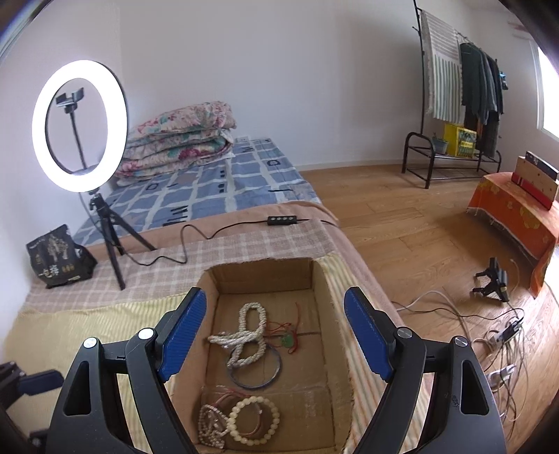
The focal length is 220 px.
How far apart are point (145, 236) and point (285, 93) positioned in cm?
133.9

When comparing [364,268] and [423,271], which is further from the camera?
[423,271]

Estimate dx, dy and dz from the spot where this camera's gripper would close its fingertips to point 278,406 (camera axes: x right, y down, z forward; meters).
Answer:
(0.003, 0.160, 0.055)

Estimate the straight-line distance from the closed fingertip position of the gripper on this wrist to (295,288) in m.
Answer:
0.203

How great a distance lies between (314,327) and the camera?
0.267 metres

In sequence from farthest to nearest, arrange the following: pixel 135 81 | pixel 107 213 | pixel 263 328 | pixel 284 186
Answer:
pixel 135 81, pixel 284 186, pixel 107 213, pixel 263 328

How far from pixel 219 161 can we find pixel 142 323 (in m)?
0.900

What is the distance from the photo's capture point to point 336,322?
214 mm

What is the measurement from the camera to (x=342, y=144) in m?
1.579

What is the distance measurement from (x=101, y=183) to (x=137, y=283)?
0.214 metres

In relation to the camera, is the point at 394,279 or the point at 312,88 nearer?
the point at 394,279

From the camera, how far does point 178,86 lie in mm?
1122

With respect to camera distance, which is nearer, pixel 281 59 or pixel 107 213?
pixel 107 213

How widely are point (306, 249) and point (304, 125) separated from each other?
1.343 metres

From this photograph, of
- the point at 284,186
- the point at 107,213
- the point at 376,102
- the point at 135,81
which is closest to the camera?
the point at 107,213

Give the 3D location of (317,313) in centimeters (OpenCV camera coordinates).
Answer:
(5.9, 11.4, 28.6)

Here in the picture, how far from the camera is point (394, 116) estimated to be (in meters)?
1.448

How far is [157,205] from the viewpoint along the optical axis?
27.41 inches

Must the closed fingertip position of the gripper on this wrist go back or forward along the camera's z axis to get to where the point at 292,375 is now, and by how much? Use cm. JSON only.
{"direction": "forward", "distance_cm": 8.9}

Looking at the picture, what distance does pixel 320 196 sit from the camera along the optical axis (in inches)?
50.47

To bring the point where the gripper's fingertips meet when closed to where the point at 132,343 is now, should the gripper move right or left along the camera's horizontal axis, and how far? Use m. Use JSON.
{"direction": "left", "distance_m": 0.057}

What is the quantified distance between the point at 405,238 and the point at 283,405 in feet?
3.103

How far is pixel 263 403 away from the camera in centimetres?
17.6

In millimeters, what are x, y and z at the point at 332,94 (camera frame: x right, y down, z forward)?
(427, -1028, 1327)

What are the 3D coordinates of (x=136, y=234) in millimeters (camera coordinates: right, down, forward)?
(-316, 5, 417)

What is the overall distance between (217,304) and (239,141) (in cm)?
134.0

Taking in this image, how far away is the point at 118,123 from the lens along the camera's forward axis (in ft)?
0.771
